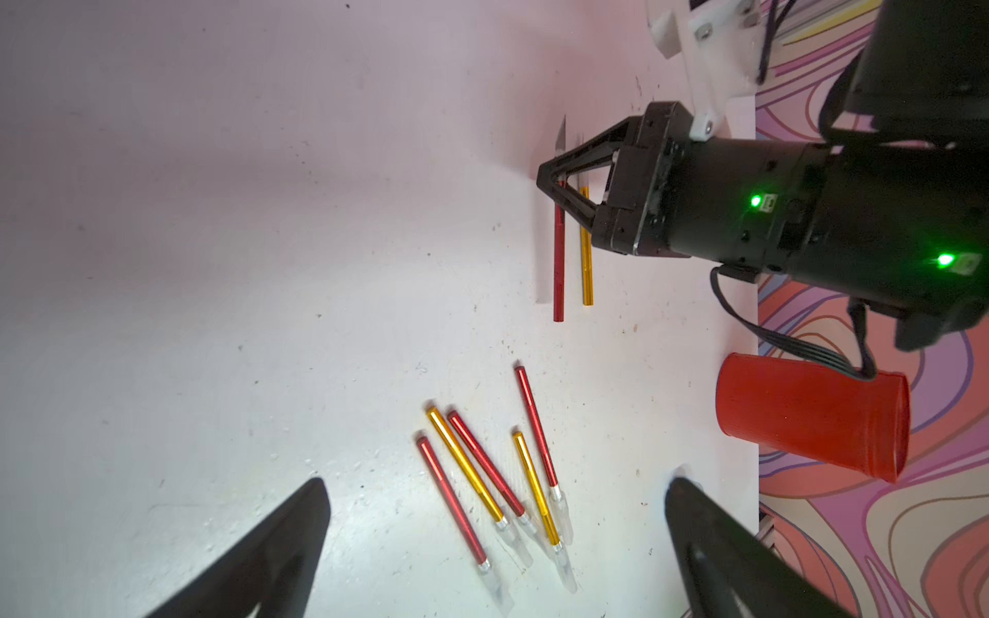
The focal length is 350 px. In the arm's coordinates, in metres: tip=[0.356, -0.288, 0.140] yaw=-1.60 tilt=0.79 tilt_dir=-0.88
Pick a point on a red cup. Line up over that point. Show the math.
Red cup: pixel (791, 406)
Going straight down, the gripper lands at: (363, 404)
Gap right in the picture ≈ 0.433 m
Gap up in the picture ≈ -0.051 m
Picture right, in the arm's axes = (cos(yaw), sin(yaw)) = (cos(-1.60), sin(-1.60)) = (-0.029, -1.000)
Picture up, in the arm's axes = (-sin(yaw), cos(yaw)) = (1.000, -0.029)
Move = gap right * picture right + gap up * picture up = 0.433 * (-0.029, -1.000) + (-0.051) * (1.000, -0.029) = (-0.064, -0.432) m
Goal = tip + move = (0.356, -0.288) + (-0.064, -0.432) = (0.292, -0.720) m
Length of the move = sqrt((-0.064)^2 + (-0.432)^2) = 0.437 m
Lined up before the move (within 0.02 m)? 0.437 >= 0.02, so no
